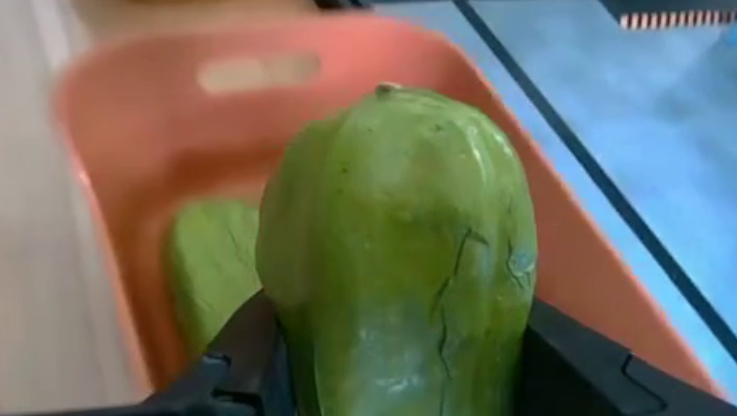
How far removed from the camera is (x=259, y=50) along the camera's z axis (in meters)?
0.190

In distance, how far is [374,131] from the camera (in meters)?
0.081

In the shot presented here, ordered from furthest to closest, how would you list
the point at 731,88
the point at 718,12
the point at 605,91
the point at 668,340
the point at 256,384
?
1. the point at 718,12
2. the point at 731,88
3. the point at 605,91
4. the point at 668,340
5. the point at 256,384

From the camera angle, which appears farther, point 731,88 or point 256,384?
point 731,88

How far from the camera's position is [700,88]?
2.219m

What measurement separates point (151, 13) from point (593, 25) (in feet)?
7.825

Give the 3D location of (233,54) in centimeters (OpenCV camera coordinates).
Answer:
(-4.8, -5.4, 18.6)

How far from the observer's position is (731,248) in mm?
1670

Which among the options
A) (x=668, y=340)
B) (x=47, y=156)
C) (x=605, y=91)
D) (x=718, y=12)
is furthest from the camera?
(x=718, y=12)

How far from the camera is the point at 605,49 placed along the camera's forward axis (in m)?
2.210

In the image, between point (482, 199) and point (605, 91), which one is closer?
point (482, 199)

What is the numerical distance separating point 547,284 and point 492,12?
216.1 centimetres

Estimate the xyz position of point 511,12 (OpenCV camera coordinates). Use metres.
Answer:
(0.578, -0.791, 2.184)

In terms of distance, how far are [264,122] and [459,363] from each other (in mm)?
156

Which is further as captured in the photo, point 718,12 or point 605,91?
point 718,12

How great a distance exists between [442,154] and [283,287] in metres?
0.033

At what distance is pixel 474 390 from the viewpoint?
0.084m

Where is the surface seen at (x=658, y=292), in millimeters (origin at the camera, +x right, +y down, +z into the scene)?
(808, 235, 1478)

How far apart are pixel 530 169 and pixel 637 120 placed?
2022 millimetres

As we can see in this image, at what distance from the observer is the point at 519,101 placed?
1.842m

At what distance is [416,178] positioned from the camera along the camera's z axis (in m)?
0.077

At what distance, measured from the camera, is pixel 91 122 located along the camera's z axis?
6.38 inches

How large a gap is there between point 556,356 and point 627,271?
10.0 cm
